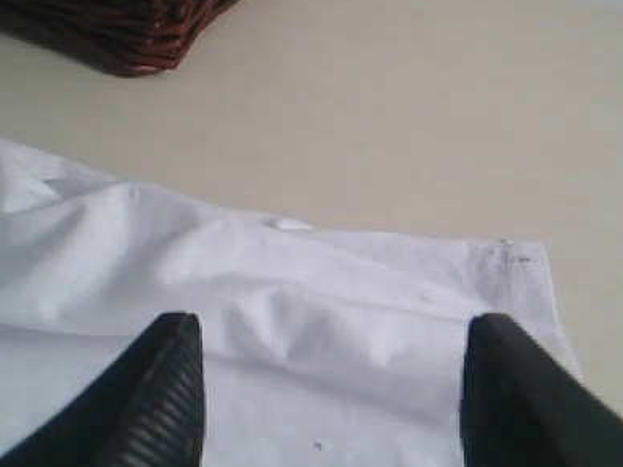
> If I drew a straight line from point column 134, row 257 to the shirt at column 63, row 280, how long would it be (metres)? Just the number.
0.030
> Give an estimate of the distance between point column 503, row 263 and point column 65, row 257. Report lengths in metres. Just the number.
0.203
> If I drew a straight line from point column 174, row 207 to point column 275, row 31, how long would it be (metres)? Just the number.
0.188
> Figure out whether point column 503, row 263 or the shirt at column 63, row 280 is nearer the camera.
shirt at column 63, row 280
